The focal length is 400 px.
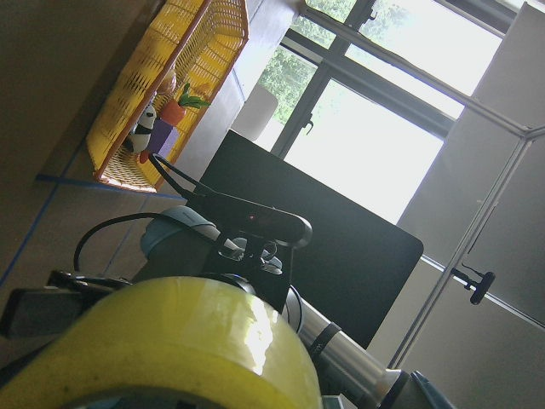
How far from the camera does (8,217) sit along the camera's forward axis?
1.772 ft

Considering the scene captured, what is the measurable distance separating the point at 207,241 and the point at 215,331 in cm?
33.8

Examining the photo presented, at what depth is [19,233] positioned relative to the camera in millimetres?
581

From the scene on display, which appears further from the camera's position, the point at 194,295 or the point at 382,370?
the point at 382,370

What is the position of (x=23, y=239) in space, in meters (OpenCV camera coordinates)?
(-0.378, 0.049, 0.598)

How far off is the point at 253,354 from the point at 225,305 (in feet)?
0.089

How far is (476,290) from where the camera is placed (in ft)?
4.372

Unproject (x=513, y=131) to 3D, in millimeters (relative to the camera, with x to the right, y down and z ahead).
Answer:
(847, -265, 1394)

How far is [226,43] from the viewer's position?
0.843 metres

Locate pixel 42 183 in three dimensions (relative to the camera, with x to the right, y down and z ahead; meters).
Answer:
(-0.333, -0.034, 0.570)

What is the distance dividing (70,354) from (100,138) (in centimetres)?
51.8

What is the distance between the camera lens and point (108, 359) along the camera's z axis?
0.121 m

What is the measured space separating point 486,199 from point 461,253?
208 millimetres

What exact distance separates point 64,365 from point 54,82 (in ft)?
1.500

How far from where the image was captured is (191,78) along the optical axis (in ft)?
2.716

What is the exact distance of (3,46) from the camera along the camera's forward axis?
1.273 ft

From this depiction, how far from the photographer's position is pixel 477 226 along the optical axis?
1356 millimetres

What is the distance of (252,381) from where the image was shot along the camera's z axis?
124mm

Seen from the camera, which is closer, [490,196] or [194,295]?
[194,295]

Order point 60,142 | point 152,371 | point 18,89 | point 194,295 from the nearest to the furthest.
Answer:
1. point 152,371
2. point 194,295
3. point 18,89
4. point 60,142

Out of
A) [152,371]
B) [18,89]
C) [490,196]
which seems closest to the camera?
[152,371]

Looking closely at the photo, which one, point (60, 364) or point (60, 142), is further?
point (60, 142)

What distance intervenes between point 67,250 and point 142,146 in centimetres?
26.2
